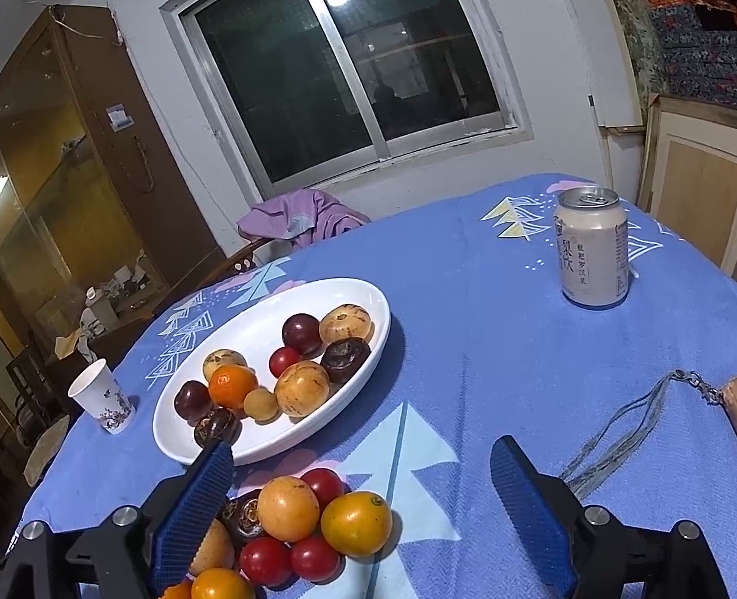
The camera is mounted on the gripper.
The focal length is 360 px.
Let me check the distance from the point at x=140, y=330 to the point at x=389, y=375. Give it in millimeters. Looks like 1157 mm.
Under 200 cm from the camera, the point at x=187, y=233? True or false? True
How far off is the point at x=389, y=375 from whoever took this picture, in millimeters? Roughly 293 mm from the viewpoint.
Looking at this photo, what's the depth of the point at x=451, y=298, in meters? It's roughly 0.357 m from the lens.
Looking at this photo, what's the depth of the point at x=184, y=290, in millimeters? It's roughly 1233 mm from the lens.
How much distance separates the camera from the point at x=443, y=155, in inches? Roughly 50.6 in.
